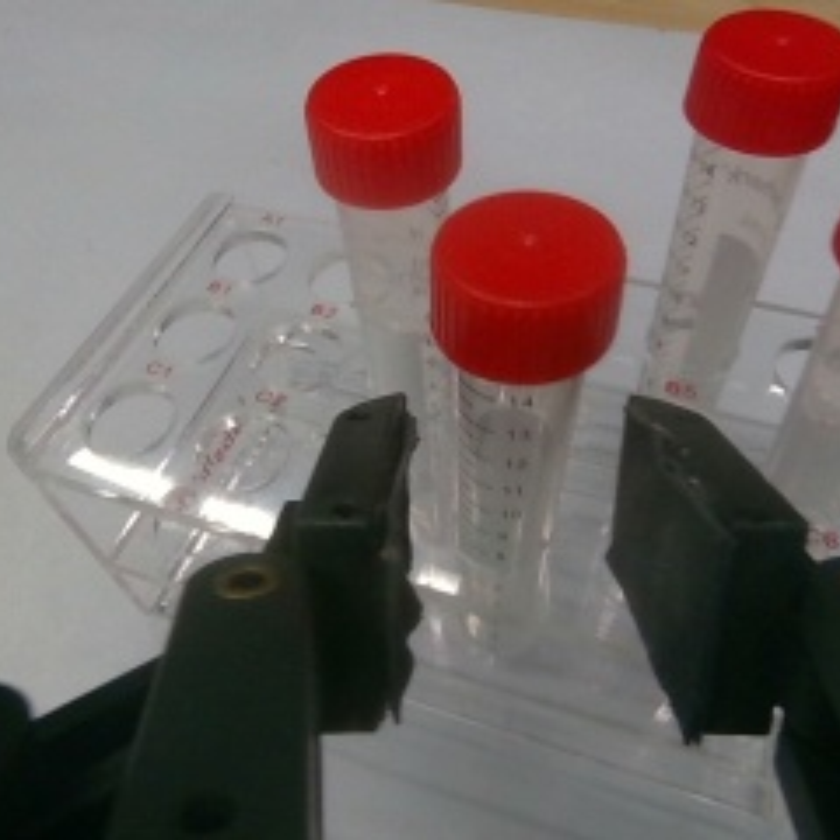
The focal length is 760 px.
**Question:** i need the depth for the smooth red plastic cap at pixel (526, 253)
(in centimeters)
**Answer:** 6.7 cm

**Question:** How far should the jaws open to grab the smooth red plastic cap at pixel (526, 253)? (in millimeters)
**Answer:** 16 mm

